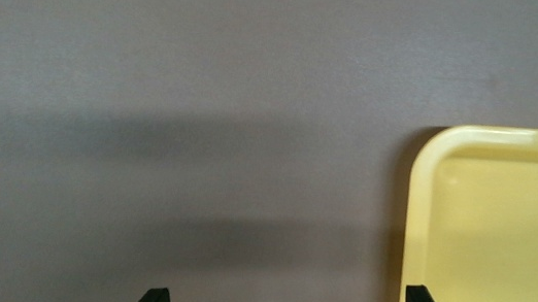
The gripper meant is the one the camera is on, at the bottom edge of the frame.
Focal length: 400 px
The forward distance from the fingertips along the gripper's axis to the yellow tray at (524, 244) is 118mm.
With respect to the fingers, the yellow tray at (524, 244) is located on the right.
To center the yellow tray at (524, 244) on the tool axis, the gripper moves 163mm to the right and 23mm down.
